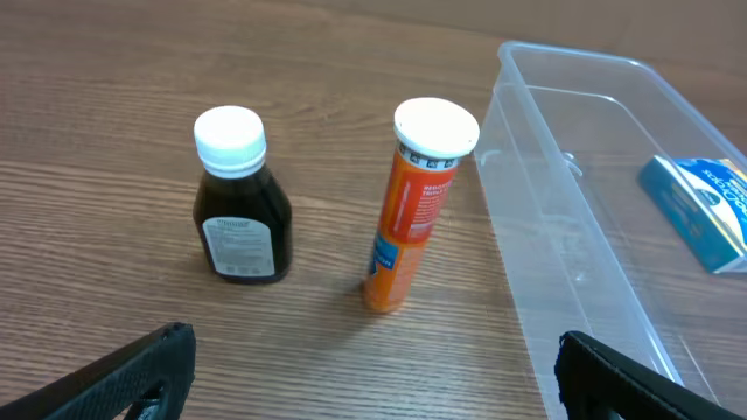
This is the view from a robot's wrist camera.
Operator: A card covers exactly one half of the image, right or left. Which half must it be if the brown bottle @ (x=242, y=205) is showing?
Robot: right
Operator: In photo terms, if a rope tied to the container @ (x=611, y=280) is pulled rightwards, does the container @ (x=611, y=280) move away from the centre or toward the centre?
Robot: away from the centre
